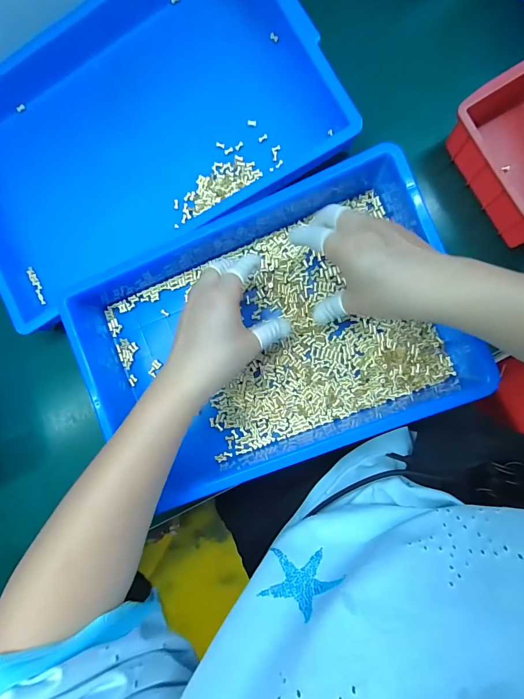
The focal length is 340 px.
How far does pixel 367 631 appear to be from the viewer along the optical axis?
0.22 m

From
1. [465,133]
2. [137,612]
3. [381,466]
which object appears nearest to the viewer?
[137,612]

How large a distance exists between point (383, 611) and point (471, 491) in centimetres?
14.9

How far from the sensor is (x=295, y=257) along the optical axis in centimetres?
37.4

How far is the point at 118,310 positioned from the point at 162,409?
195 millimetres

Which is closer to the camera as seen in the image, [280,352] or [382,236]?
[382,236]

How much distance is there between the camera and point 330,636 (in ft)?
0.74

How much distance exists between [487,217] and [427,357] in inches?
6.22

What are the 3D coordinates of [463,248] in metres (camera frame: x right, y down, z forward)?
(0.242, -0.121, 0.410)

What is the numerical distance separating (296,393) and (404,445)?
0.511 feet

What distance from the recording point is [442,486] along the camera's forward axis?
328 millimetres

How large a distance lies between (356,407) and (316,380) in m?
0.05

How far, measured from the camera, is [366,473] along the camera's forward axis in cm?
39.5

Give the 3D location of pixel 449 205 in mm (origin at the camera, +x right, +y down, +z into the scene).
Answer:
(218, -166, 396)

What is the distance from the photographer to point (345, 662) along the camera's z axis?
21.3cm

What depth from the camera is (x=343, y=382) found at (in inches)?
14.41

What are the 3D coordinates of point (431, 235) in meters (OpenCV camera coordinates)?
(0.154, -0.103, 0.309)

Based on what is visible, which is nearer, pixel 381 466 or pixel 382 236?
pixel 382 236

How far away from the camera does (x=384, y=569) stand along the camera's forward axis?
0.26 metres

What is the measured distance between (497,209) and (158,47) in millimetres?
428

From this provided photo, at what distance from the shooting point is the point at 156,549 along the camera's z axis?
126.7 cm

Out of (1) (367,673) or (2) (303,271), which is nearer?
(1) (367,673)

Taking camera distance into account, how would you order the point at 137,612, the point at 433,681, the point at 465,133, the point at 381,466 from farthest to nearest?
1. the point at 381,466
2. the point at 465,133
3. the point at 137,612
4. the point at 433,681
